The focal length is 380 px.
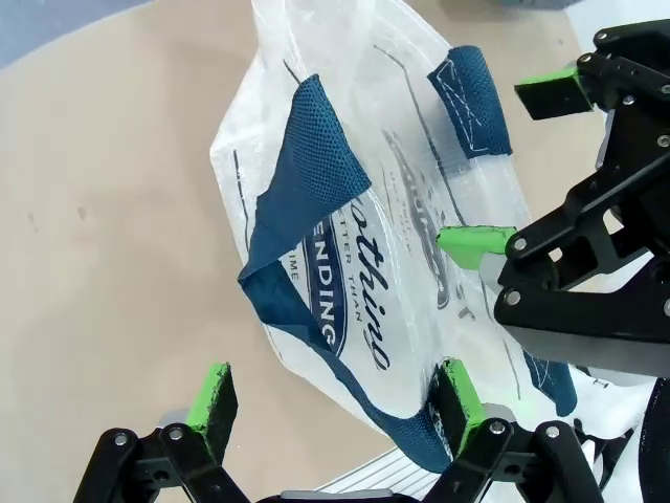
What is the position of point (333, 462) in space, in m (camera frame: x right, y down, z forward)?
(-0.012, 0.241, 0.434)

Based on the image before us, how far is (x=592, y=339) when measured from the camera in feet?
0.254

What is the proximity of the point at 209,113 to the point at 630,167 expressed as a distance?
357mm

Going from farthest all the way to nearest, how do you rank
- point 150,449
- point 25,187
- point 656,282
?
1. point 25,187
2. point 150,449
3. point 656,282

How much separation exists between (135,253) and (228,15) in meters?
0.267

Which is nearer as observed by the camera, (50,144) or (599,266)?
(599,266)

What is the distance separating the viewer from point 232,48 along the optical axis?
0.336m

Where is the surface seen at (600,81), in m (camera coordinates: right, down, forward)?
(0.094, -0.069, 0.103)

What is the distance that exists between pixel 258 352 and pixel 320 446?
148 millimetres

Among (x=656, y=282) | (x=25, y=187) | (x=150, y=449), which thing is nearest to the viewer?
(x=656, y=282)

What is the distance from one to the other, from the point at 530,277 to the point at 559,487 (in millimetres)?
59

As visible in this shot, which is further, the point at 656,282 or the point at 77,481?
the point at 77,481

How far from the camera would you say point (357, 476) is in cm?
44.7

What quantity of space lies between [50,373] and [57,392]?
22 mm

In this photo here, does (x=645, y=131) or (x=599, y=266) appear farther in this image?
(x=599, y=266)

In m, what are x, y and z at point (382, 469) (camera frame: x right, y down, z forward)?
(0.054, 0.268, 0.460)

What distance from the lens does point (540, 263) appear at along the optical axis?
3.93 inches

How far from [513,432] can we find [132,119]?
0.385 m

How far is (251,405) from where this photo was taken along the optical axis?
388mm

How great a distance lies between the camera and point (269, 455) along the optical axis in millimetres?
402

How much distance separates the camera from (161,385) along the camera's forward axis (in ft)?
1.148

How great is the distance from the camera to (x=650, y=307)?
67mm

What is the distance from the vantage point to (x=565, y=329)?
0.272 ft
